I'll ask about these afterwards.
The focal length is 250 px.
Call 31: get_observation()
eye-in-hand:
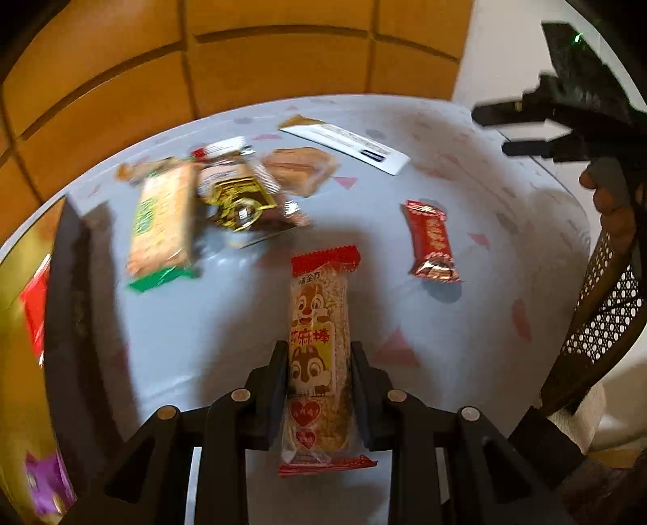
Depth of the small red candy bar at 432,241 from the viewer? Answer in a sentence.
The distance from the camera to the small red candy bar at 432,241 is 0.163 metres.
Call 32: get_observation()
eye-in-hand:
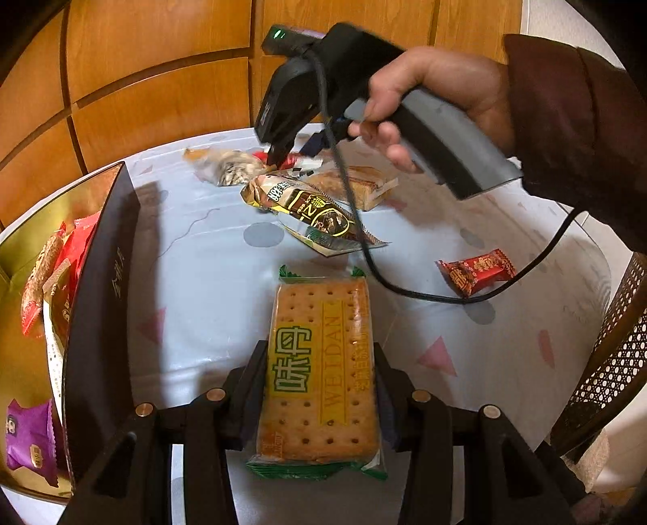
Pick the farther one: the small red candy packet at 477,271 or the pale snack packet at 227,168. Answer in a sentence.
Between the small red candy packet at 477,271 and the pale snack packet at 227,168, the object deeper in the scene is the pale snack packet.
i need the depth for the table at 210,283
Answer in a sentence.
The estimated depth of the table at 210,283 from the camera is 0.150 metres.
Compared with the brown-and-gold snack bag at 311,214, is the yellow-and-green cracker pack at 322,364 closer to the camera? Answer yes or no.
yes
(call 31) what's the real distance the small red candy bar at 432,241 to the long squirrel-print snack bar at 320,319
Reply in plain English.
Straight-line distance, the small red candy bar at 432,241 to the long squirrel-print snack bar at 320,319: 0.107 metres.
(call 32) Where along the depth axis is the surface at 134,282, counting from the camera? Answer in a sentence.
The estimated depth of the surface at 134,282 from the camera is 0.144 metres.
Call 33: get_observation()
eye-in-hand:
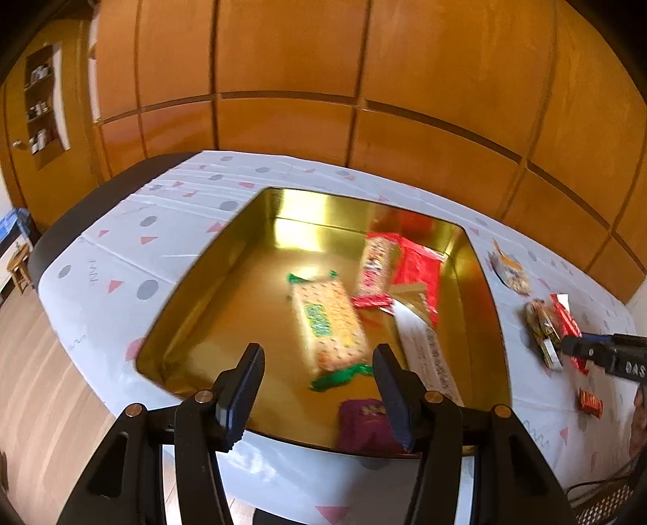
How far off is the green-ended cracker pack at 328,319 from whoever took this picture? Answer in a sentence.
The range from the camera to the green-ended cracker pack at 328,319 is 0.209 metres.
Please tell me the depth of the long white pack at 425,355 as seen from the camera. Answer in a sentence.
Relative to the camera, the long white pack at 425,355 sits at a depth of 0.193 metres.
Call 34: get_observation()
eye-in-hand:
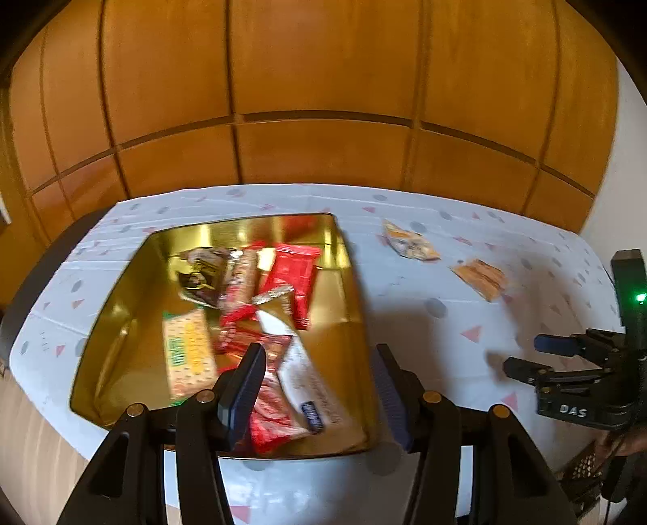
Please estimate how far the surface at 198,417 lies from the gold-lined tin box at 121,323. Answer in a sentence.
Measured point to point, the surface at 198,417 and the gold-lined tin box at 121,323 are 0.264 metres apart.
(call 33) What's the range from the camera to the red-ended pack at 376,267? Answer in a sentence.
The red-ended pack at 376,267 lies at roughly 0.249 metres from the camera.
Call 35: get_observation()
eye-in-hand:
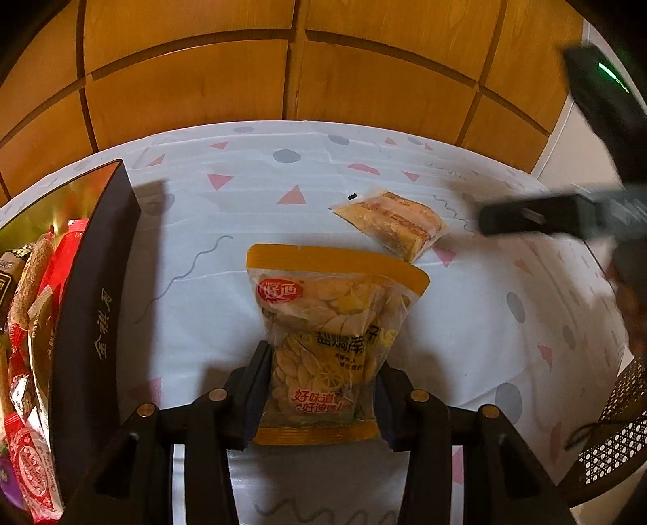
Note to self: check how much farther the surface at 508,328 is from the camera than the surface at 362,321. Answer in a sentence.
Seen from the camera, the surface at 508,328 lies further off than the surface at 362,321 by about 0.064 metres.
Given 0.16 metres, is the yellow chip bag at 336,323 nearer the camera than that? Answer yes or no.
yes
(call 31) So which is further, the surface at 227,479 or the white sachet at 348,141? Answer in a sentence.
Between the surface at 227,479 and the white sachet at 348,141, the object deeper in the scene is the white sachet at 348,141.
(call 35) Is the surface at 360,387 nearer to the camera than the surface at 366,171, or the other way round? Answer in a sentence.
For the surface at 366,171 versus the surface at 360,387, closer to the camera is the surface at 360,387.
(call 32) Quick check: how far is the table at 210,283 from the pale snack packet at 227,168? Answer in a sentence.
The pale snack packet at 227,168 lies at a distance from the table at 210,283 of about 0.129 metres.
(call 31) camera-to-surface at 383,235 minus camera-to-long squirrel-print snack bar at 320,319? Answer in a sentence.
The surface at 383,235 sits deeper in the scene than the long squirrel-print snack bar at 320,319, by 0.078 metres.
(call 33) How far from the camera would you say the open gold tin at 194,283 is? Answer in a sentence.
The photo places the open gold tin at 194,283 at a depth of 0.208 metres.
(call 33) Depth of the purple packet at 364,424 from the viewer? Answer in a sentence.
The distance from the camera to the purple packet at 364,424 is 0.138 metres.
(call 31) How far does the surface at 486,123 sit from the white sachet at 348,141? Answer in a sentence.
In the real scene, the white sachet at 348,141 and the surface at 486,123 are separated by 0.181 metres, point to point.
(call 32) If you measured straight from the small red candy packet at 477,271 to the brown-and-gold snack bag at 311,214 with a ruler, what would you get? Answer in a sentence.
A straight line from the small red candy packet at 477,271 to the brown-and-gold snack bag at 311,214 would be 0.129 metres long.
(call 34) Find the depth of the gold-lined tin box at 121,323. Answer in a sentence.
The camera is separated from the gold-lined tin box at 121,323 by 0.232 metres.
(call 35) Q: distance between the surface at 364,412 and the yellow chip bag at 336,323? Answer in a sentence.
Taking depth into account, the surface at 364,412 and the yellow chip bag at 336,323 are 0.043 metres apart.
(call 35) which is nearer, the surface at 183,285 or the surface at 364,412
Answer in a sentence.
The surface at 183,285 and the surface at 364,412 differ in depth, and the closer of them is the surface at 364,412.
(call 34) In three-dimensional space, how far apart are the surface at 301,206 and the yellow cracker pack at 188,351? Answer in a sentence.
From the surface at 301,206 to the yellow cracker pack at 188,351 it is 0.313 metres.
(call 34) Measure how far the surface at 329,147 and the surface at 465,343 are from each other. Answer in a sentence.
The distance from the surface at 329,147 to the surface at 465,343 is 0.448 metres.
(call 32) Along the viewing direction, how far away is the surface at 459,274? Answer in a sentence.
From the lens, the surface at 459,274 is about 0.160 metres away.
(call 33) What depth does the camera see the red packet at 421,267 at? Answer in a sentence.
From the lens, the red packet at 421,267 is about 0.271 metres away.
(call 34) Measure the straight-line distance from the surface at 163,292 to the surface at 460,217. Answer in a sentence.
A string stretched from the surface at 163,292 to the surface at 460,217 would measure 0.544 metres.
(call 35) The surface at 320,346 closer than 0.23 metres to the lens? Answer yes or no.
yes
